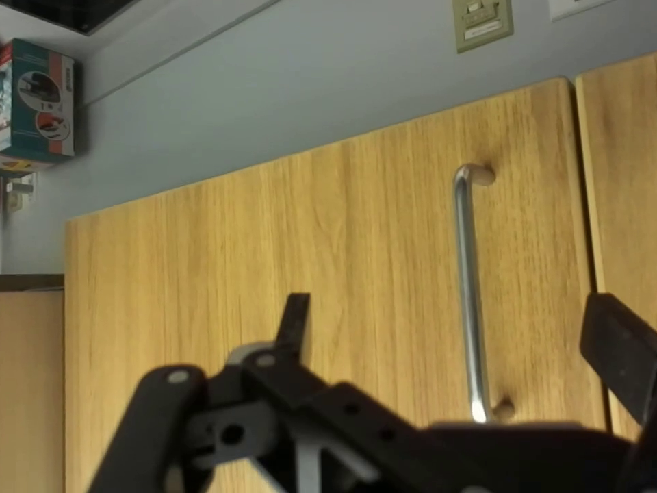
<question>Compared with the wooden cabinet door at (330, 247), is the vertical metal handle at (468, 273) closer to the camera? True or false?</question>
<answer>true</answer>
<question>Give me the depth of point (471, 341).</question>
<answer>20.1 centimetres or so.</answer>
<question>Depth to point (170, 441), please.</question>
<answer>The depth is 9.1 centimetres.</answer>
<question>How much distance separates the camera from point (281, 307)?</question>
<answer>It's about 31.0 centimetres away.</answer>
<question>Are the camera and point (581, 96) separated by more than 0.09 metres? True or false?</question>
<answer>true</answer>
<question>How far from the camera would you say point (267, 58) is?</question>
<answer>I'd estimate 85.7 centimetres.</answer>
